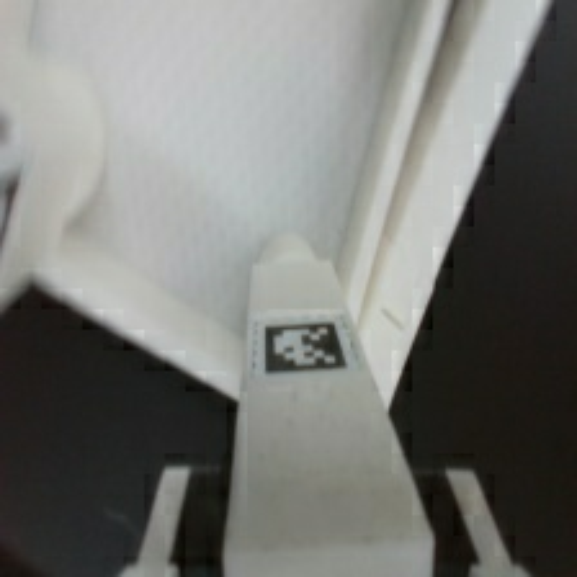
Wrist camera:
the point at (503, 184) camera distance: 19.4 cm
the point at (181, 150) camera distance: 17.8 cm
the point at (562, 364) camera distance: 21.2 cm
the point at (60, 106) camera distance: 15.7 cm
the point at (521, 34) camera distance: 15.5 cm
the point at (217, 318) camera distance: 19.1 cm
